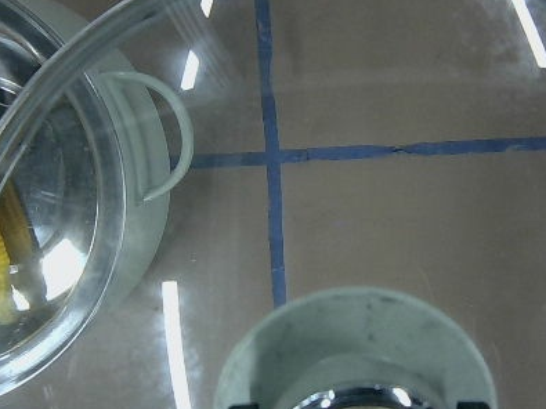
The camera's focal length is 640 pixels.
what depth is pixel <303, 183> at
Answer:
0.47 m.
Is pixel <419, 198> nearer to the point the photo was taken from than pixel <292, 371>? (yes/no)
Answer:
No.
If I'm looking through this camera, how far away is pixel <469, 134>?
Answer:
0.46 m.
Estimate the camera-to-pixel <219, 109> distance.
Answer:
0.46 m.
